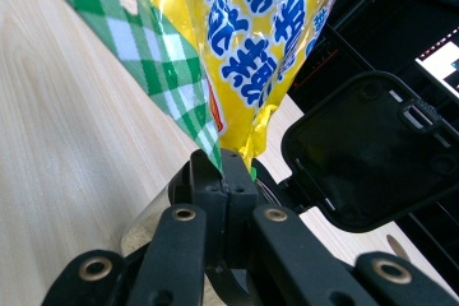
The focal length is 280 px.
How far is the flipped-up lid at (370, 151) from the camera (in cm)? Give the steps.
Real size ≈ 7.2 cm
Endpoints: (330, 96), (412, 208)
Apparent size = √((412 - 330)² + (208 - 96)²) = 139 px
Depth = focal length × real size / apparent size = 280 × 7.2 / 139 = 14.5 cm
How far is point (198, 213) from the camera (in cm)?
7.3
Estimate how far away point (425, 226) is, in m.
1.339
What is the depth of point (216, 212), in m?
0.081
